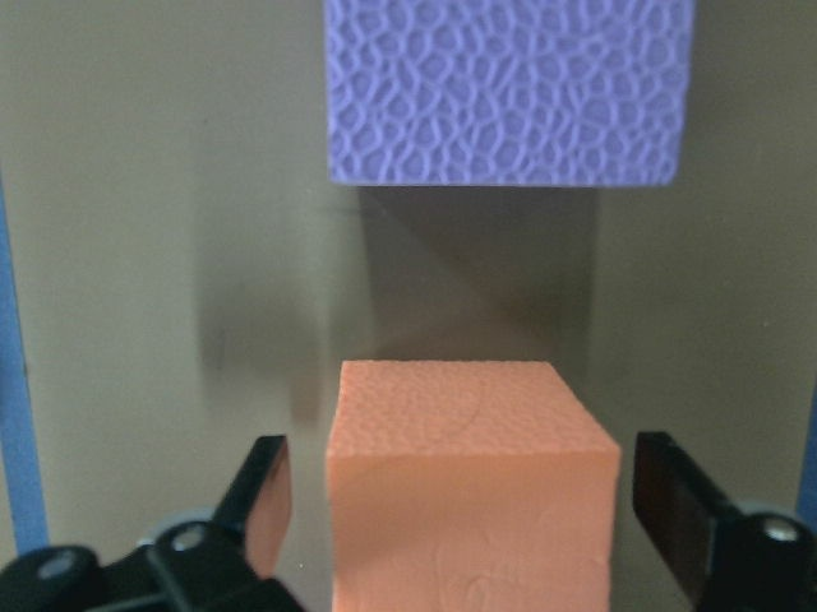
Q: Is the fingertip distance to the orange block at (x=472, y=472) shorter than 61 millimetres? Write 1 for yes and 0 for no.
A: 1
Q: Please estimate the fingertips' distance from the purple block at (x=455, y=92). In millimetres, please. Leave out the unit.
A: 98
